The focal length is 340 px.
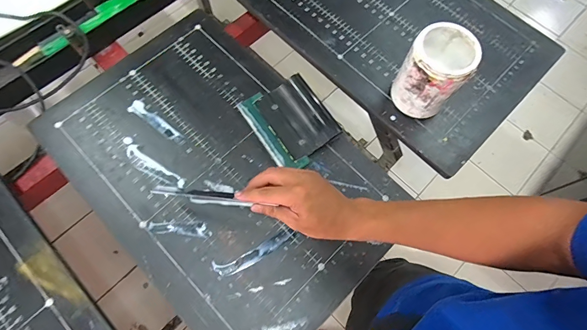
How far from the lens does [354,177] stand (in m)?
0.588

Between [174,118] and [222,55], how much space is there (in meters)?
0.160

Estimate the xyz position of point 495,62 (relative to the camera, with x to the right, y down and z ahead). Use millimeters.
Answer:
(418, -211, 697)

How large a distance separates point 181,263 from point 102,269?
1.065 meters

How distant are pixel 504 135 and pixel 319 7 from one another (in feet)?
4.504

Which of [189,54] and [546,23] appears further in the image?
[546,23]

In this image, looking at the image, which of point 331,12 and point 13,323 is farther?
point 331,12

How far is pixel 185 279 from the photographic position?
524 mm

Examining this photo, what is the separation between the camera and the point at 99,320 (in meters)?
0.504

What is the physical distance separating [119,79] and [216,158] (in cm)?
25.6

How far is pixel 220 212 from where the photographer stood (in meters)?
0.561

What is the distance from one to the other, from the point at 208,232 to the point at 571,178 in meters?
1.872

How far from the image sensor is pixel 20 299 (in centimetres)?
50.8

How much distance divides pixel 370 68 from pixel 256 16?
0.276 m

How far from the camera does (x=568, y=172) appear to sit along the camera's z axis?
1664 millimetres

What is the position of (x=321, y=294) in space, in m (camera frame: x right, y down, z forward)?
(0.043, 0.199, 0.520)

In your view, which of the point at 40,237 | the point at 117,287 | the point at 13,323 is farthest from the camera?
the point at 117,287

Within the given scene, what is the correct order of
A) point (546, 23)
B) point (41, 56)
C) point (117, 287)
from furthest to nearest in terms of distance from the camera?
point (546, 23) > point (117, 287) > point (41, 56)

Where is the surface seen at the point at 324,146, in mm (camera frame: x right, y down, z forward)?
(55, -33, 607)

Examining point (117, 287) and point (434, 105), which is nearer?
point (434, 105)

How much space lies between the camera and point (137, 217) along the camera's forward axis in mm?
556

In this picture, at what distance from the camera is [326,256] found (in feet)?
1.780

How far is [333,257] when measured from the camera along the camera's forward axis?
543 mm
